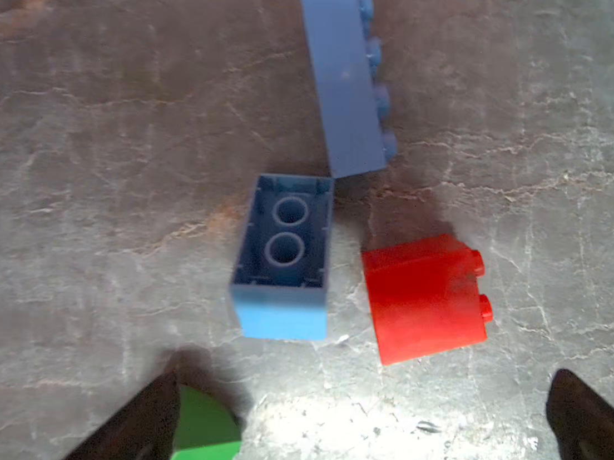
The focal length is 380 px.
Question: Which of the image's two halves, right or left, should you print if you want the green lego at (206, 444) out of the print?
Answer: Right.

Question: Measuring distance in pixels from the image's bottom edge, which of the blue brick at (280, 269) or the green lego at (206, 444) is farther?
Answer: The blue brick.

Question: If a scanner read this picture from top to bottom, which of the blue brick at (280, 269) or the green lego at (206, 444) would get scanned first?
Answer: The blue brick.

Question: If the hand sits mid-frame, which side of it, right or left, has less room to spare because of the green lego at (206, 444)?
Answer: Left.

